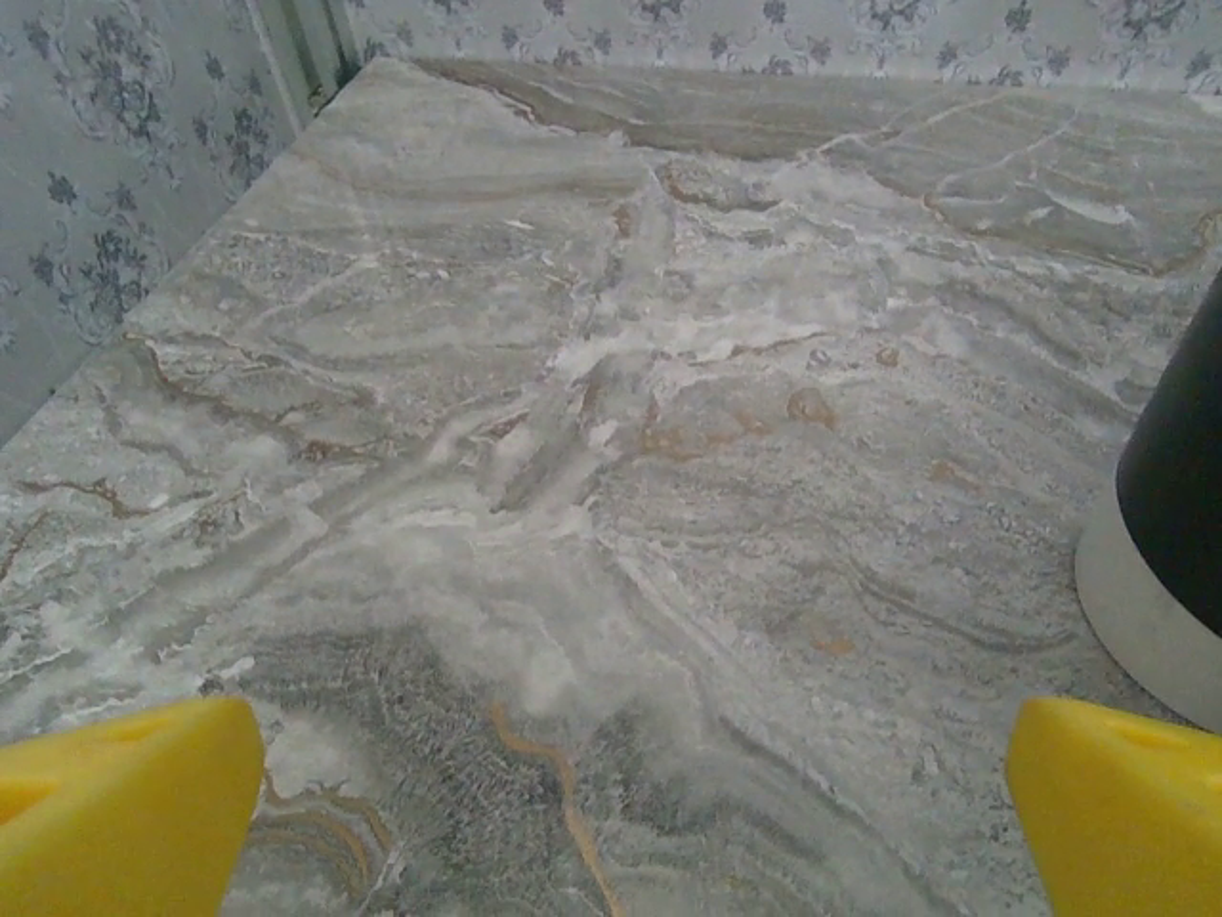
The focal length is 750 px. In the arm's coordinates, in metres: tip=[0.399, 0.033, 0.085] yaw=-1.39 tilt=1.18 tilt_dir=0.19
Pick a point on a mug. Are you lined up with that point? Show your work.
Mug: pixel (1173, 518)
Spot straight below the gripper: (640, 878)
Gap right in the image ≈ 0.101 m
Gap up in the image ≈ 0.049 m
Image right, in the arm's axes = (cos(yaw), sin(yaw)) = (cos(-1.39), sin(-1.39)) = (0.180, -0.984)
Image up, in the arm's axes = (-sin(yaw), cos(yaw)) = (0.984, 0.180)
Move = gap right × image right + gap up × image up = 0.101 × (0.180, -0.984) + 0.049 × (0.984, 0.180) = (0.066, -0.091) m
Goal = tip + move = (0.399, 0.033) + (0.066, -0.091) = (0.465, -0.058) m
Length of the move = √(0.066² + (-0.091)²) = 0.112 m
Lined up (within 0.02 m)? 0.112 ≥ 0.02, so no
